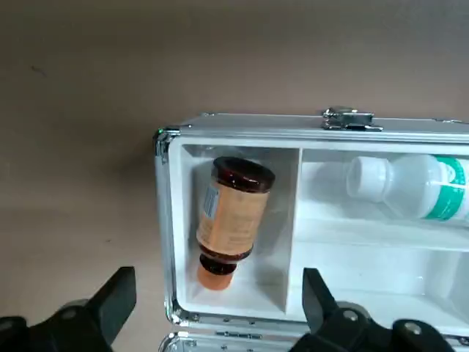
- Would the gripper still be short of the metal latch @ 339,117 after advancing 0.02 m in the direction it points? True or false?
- true
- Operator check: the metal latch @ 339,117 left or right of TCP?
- right
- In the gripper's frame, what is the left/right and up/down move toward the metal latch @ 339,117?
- right 0.071 m, up 0.086 m
